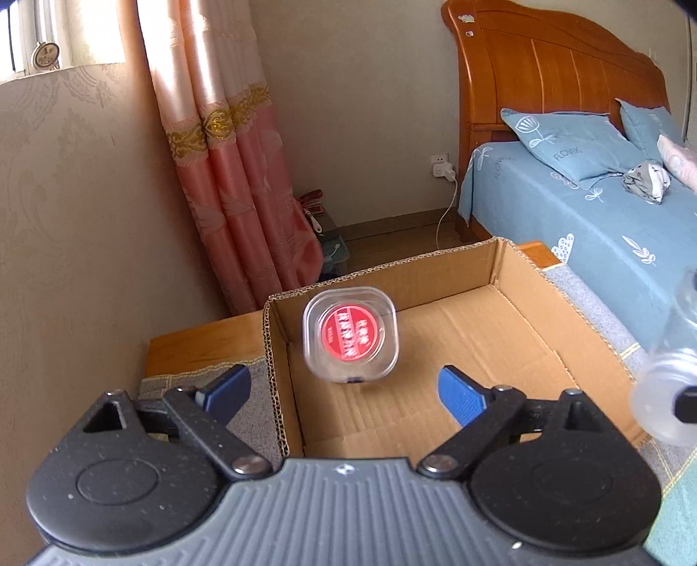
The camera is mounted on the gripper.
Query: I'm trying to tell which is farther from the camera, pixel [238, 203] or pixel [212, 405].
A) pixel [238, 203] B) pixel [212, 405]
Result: A
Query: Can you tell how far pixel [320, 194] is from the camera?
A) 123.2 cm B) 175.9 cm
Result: A
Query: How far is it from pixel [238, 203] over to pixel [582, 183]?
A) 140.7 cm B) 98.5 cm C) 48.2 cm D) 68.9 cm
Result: B
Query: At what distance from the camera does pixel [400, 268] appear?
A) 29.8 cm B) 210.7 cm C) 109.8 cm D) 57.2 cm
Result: A
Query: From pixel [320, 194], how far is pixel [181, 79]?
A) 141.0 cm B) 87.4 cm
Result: B
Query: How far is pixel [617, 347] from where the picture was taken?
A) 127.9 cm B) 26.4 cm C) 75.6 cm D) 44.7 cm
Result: B
